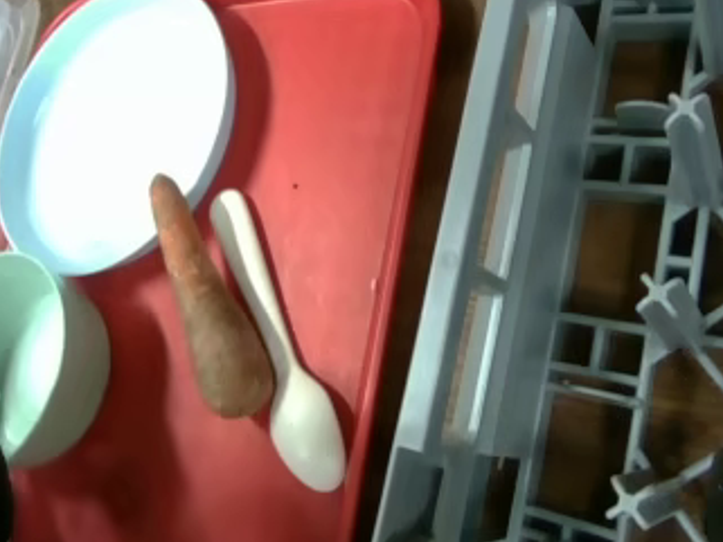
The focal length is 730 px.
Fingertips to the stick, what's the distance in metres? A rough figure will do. 0.24 m
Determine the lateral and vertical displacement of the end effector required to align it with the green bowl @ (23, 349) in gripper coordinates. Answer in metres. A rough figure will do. Left: 0.19 m, down: 0.17 m
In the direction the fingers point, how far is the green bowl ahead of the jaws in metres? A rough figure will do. 0.27 m
